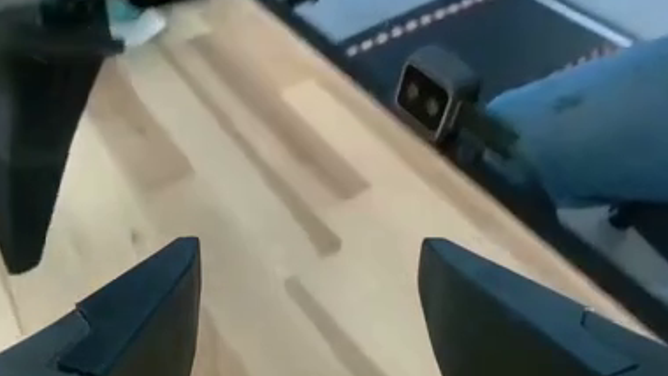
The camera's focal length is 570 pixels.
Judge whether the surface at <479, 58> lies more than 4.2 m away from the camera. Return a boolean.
False

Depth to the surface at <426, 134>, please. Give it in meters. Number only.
0.392

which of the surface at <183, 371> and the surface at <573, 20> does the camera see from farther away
surface at <573, 20>

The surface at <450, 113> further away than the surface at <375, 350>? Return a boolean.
True

